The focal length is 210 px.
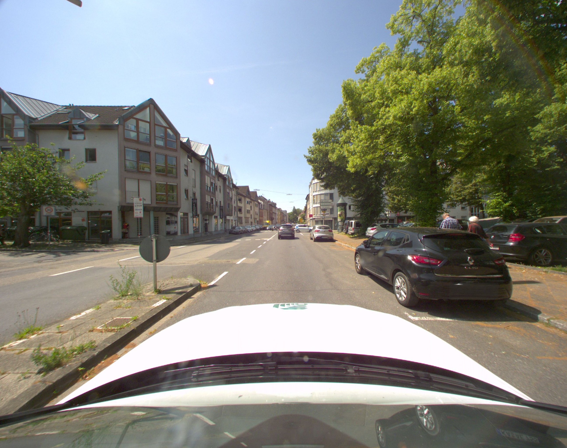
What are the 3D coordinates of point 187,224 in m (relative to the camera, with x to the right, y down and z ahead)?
(-11.99, 0.23, 25.36)

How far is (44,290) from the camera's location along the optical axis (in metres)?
5.40

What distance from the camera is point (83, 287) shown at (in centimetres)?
557

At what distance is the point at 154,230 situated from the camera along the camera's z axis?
22209 mm

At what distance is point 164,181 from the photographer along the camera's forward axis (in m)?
21.1

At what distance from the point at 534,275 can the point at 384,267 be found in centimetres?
416

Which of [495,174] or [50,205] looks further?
[495,174]

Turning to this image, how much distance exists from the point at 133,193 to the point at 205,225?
13.4 metres

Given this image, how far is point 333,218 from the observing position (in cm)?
4717

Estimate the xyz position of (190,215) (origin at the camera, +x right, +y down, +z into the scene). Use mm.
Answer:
(-11980, -876, 26180)

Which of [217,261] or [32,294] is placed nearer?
[32,294]

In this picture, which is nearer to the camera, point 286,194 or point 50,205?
point 50,205

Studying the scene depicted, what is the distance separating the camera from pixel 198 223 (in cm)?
2910

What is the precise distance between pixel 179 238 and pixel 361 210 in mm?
19459

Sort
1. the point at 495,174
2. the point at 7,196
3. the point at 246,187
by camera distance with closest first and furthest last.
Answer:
1. the point at 7,196
2. the point at 495,174
3. the point at 246,187

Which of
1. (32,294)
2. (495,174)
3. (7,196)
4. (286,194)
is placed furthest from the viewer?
(286,194)

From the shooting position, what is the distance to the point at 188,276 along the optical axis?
6443 mm

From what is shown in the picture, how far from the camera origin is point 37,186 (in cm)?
1293

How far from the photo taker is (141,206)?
1711 centimetres

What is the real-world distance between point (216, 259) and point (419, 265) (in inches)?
318

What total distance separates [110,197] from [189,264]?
16.8m

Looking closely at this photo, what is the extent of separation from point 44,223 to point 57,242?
499cm

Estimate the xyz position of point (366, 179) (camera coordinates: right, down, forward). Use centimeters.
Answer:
(744, -404, 1994)
